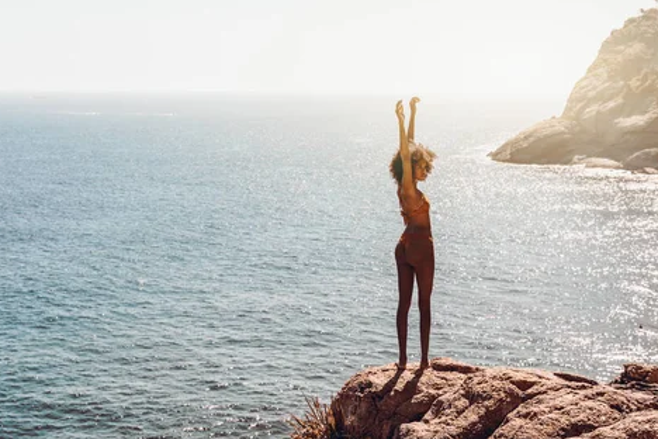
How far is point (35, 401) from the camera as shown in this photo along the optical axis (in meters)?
43.5

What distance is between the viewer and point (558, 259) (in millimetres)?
76865

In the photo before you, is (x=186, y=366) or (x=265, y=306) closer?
(x=186, y=366)

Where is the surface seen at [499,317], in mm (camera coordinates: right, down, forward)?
(12319, 7060, 59802)

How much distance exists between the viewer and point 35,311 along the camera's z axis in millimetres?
58751

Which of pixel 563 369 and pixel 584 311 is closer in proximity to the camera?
pixel 563 369

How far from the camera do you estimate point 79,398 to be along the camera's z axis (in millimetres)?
44379

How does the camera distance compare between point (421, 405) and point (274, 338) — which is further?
point (274, 338)

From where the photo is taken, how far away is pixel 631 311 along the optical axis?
60780mm

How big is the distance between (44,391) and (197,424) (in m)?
9.76

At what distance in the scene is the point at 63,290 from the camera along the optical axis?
64.7 meters

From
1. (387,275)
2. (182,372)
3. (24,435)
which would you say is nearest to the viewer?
(24,435)

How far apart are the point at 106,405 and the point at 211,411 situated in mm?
5740

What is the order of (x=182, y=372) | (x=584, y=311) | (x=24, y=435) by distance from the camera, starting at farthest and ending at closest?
(x=584, y=311) → (x=182, y=372) → (x=24, y=435)

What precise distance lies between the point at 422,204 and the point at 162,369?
3837cm

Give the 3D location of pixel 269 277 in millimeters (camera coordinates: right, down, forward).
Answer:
(-5125, 5005, 70281)

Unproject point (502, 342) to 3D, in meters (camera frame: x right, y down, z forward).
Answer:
(11.36, 8.06, 54.26)

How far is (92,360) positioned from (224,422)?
40.3 feet

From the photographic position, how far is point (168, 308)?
60.8 metres

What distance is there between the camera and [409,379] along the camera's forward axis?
41.7ft

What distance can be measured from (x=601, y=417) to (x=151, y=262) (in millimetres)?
67420

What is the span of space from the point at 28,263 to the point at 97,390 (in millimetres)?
31448

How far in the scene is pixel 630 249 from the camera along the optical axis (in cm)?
7958
